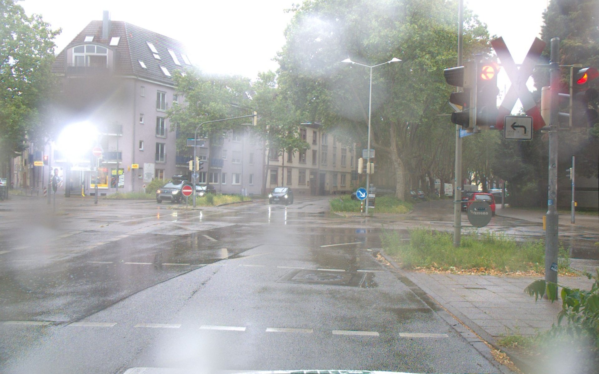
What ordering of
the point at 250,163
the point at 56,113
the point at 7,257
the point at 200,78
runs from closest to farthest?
the point at 7,257
the point at 56,113
the point at 200,78
the point at 250,163

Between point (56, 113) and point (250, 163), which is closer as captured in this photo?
point (56, 113)

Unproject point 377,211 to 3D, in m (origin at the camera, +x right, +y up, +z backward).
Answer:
(4.62, -1.67, -31.95)

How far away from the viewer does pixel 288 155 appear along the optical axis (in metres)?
78.6

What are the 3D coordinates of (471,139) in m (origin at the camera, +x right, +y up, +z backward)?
(2.39, 0.60, -7.20)

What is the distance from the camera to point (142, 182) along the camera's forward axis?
177 ft

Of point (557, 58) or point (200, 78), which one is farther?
point (200, 78)

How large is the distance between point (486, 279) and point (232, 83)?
50680 mm

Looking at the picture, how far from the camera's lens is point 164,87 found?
185ft

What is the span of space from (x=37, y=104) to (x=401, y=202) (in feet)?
88.8

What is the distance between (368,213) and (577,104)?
23.1 meters

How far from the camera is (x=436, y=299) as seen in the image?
22.7 feet

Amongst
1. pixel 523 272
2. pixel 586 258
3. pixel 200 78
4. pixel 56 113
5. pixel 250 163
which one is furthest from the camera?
pixel 250 163

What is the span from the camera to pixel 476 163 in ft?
23.6

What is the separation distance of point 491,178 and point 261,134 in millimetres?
60101

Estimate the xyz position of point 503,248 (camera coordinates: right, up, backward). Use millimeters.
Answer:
(4292, -1326, -10862)

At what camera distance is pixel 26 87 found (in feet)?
134

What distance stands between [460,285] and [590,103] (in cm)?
306

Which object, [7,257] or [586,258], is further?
[586,258]

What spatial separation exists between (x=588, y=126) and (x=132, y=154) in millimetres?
50789

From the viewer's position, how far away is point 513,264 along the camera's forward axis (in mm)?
9386

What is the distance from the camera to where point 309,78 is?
3398 centimetres

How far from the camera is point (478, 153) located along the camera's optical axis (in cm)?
725
